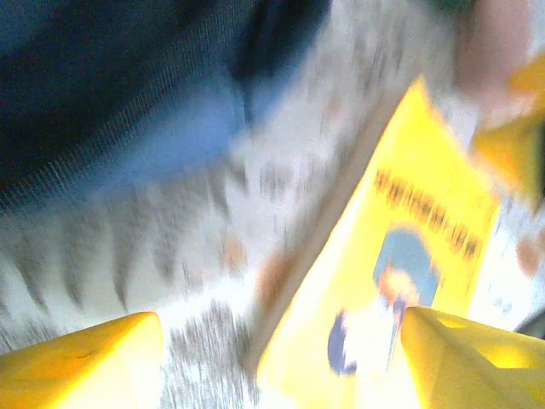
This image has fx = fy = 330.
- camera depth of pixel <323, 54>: 22.8 cm
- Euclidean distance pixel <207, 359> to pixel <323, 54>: 20.4 cm
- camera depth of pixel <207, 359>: 16.9 cm
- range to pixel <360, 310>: 19.9 cm
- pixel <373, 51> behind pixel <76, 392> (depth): 19.4 cm
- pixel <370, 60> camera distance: 24.9 cm
